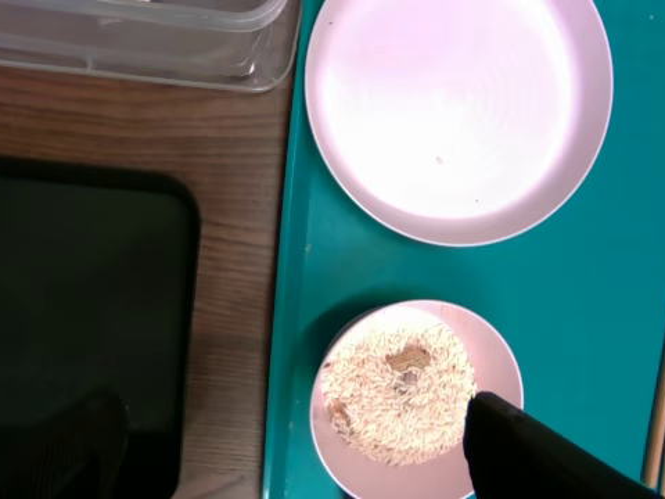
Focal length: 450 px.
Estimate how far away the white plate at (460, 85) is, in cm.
27.4
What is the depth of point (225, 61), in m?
0.26
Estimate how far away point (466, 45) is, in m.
0.28
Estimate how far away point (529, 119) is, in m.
0.28
